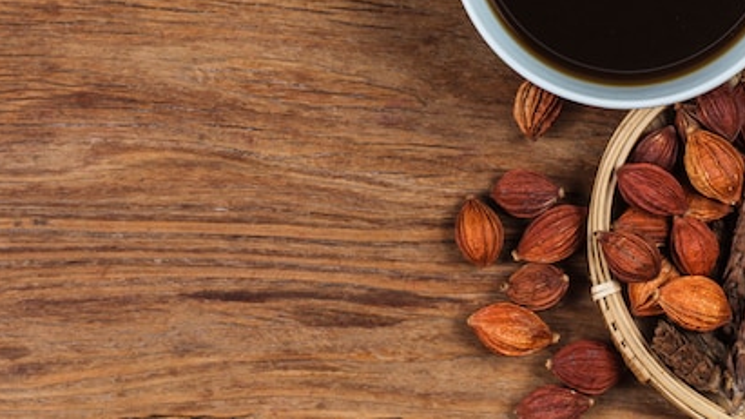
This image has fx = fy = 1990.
Where along the depth axis is the brown dried seed at <510, 329>, counting from the camera (millimetres)? Digits only.
660
Work out how far point <138, 133> is from the camera's viewpoint. (in millimetres) Digits only.
687
Estimate, in the real 3D scene, the distance from point <138, 133> to the brown dried seed at <510, 329>. (in millimetres) Digits only.
143
At what distance from the camera does point <299, 204> appear (millimetres)? Digits only.
682
dist point <633, 191> to point <299, 204> (millimetres)? Digits only.
114
How far is point <135, 296> from me, looking through this camera (millimetres)? Digits only.
687
Guess how far point <633, 191> is from the lens. (in millimetres) Digits only.
646
